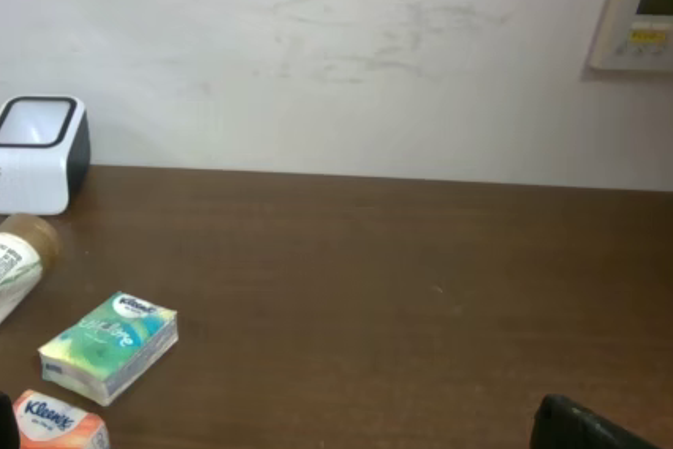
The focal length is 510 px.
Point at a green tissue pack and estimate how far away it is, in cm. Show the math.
Position in the image: (95, 359)
Edge pixels: (63, 386), (152, 305)
Size in pixels = sqrt((152 - 63)**2 + (386 - 305)**2) = 120 px
Physical size ~ 7.3 cm
Distance from the camera = focal length * physical size / size in pixels = 510 * 7.3 / 120 = 31.0 cm
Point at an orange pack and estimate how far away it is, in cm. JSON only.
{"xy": [63, 433], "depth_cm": 26.3}
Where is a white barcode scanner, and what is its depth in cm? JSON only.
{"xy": [32, 158], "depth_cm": 48.8}
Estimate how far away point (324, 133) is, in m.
0.61
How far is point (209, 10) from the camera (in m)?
0.55
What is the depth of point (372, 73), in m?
0.57
